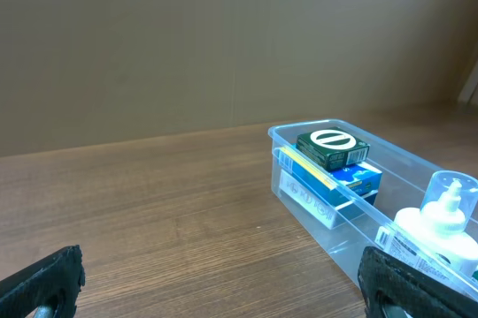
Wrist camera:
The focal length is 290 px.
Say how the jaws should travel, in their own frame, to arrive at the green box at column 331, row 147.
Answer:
right by 13.3 cm, then down by 6.8 cm, then forward by 25.1 cm
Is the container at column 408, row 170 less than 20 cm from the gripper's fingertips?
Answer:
no
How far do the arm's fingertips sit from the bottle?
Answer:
about 20.6 cm
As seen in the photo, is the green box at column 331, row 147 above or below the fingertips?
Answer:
above
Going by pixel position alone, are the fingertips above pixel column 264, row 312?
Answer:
yes
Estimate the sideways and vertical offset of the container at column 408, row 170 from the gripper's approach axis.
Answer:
right by 22.5 cm, then down by 9.1 cm
